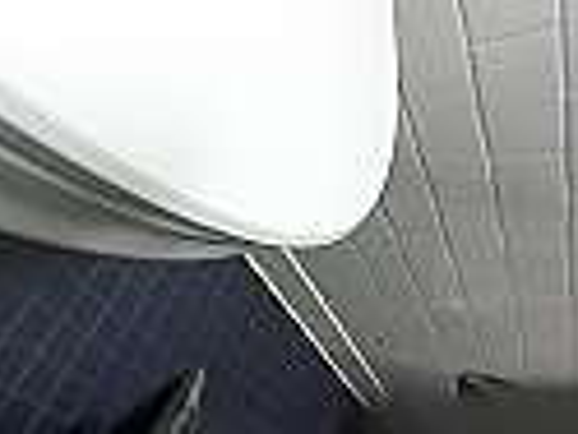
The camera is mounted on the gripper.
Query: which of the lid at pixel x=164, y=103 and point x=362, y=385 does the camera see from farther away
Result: point x=362, y=385
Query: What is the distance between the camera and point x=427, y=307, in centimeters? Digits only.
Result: 80.9
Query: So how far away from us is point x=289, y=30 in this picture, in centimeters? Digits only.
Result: 20.1
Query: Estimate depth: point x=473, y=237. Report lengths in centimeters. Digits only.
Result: 63.4
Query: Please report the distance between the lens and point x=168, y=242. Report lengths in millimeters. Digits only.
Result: 199
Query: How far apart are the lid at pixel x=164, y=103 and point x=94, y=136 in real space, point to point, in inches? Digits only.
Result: 1.2
